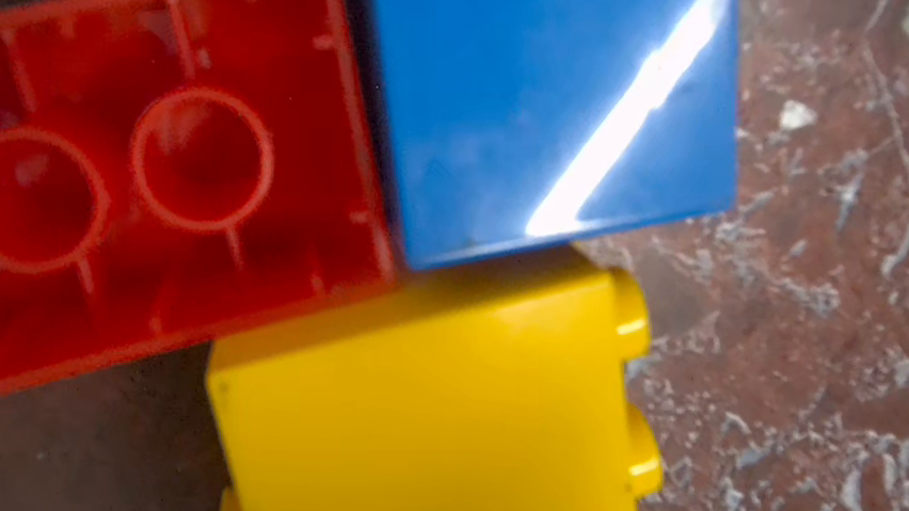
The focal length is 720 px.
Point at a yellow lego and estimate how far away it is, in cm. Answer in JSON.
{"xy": [441, 452], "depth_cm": 7.0}
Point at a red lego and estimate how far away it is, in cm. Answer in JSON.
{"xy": [93, 173], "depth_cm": 6.6}
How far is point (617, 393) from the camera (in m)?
0.071
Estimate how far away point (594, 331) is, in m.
0.069
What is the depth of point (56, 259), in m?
0.069
